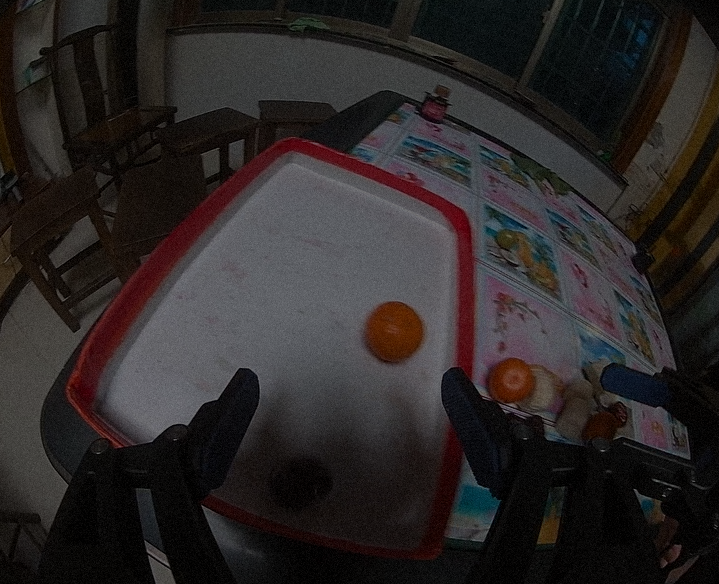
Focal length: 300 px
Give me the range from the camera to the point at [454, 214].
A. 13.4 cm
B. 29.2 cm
B
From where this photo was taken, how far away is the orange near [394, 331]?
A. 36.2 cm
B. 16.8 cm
B
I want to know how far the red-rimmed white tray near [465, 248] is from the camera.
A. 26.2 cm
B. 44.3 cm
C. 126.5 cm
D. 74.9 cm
A
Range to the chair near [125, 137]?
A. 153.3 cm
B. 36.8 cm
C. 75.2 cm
C
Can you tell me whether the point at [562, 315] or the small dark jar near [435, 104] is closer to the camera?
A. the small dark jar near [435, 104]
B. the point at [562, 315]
B
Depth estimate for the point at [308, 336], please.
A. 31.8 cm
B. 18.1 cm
B
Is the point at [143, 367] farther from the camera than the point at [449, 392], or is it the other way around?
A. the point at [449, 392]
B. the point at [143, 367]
B
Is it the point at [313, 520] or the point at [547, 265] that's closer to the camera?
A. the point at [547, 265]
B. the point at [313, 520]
B
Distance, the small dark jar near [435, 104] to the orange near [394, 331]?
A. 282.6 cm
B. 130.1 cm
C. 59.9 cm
C
